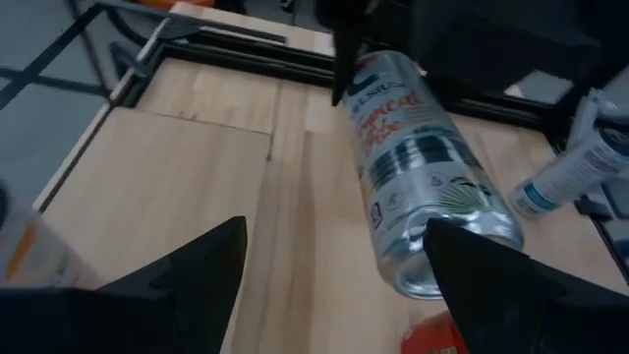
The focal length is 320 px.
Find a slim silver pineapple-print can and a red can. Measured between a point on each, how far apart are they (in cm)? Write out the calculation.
Slim silver pineapple-print can: pixel (423, 176), depth ≈ 12.4 cm
Red can: pixel (433, 337), depth ≈ 26.6 cm
Gap in the image plane ≈ 14.6 cm
Depth gap = 26.6 - 12.4 = 14.2 cm
Total distance = √(gap in the image plane² + depth gap²) = √(14.6² + 14.2²) = 20.4 cm
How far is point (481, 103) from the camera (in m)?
0.601
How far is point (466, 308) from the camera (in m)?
0.087
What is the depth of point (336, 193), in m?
0.431
